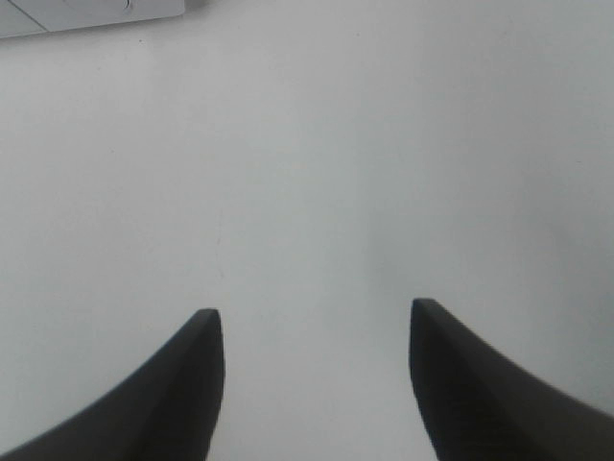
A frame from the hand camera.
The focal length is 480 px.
From the viewpoint of this shot, is the spot at pixel <84, 71> under 60 cm away? Yes or no?
Answer:
Yes.
What is the Euclidean distance between the spot at pixel <84, 71> and the spot at pixel <363, 186>? Tell me briefly.
Answer:
My estimate is 20.6 cm.
distance from camera to the spot at pixel <26, 60>? Tell me briefly.
Answer:
33.5 cm from the camera.
what is distance of the spot at pixel <363, 186> to the camera
Tell me briefly.
Answer:
31.5 cm, roughly.
I'd like the distance from the camera to the spot at pixel <297, 60>. Tell me briefly.
Answer:
32.8 cm or so.
Give me the depth of the spot at pixel <51, 88>. Tell me briefly.
Answer:
33.2 cm or so.
Range to the spot at pixel <256, 210>? Tell me briefly.
Answer:
Depth: 31.6 cm.
